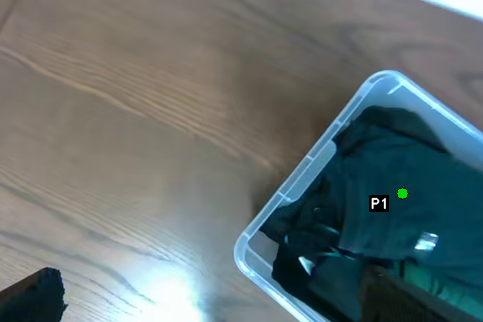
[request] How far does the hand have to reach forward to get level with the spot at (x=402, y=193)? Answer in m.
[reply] 0.208 m
